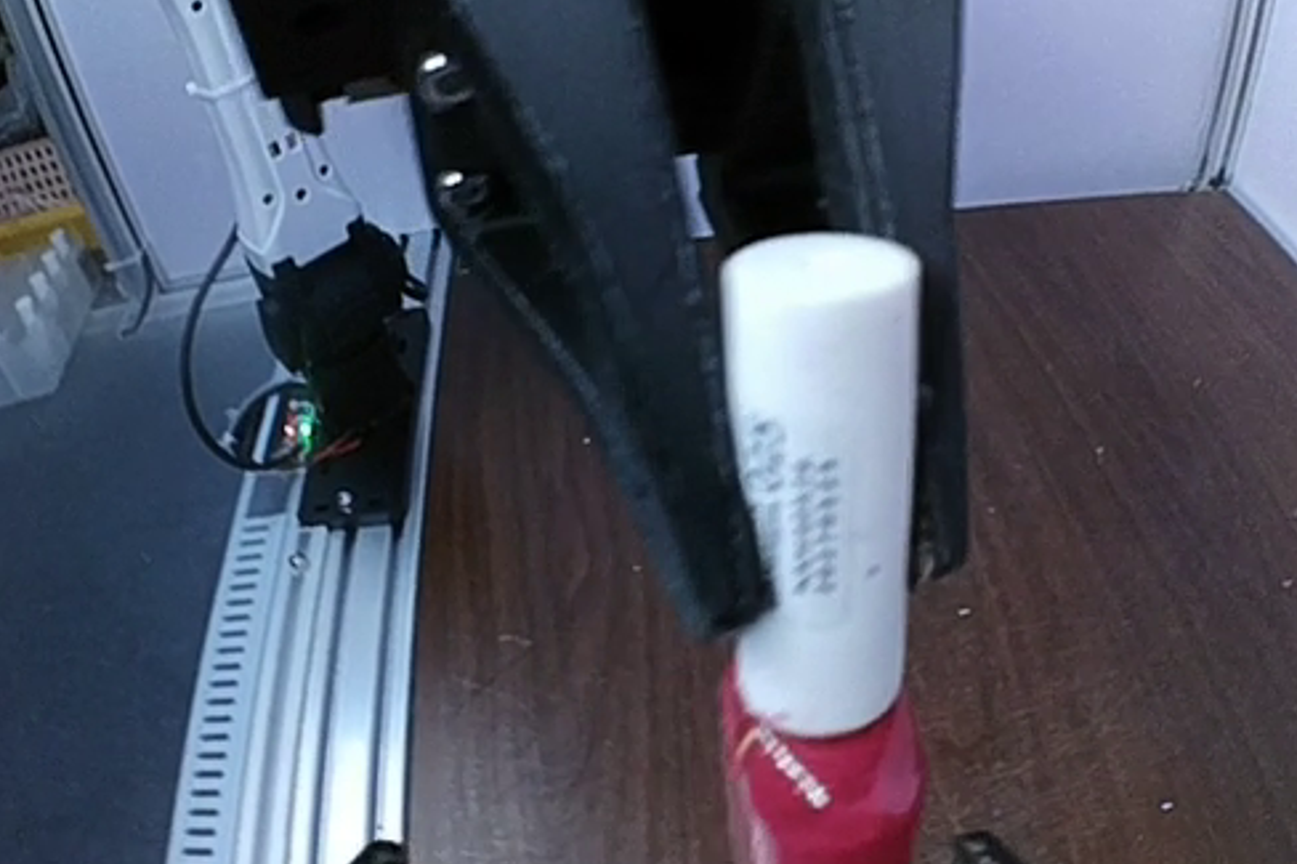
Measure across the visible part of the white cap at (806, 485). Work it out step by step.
Physical span ≈ 1.4 cm
Opposite edges: (745, 485), (912, 485)
Apparent span = 912 - 745 = 167 px
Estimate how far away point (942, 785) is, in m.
0.38
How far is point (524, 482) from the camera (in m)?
0.53
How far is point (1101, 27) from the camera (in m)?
0.66
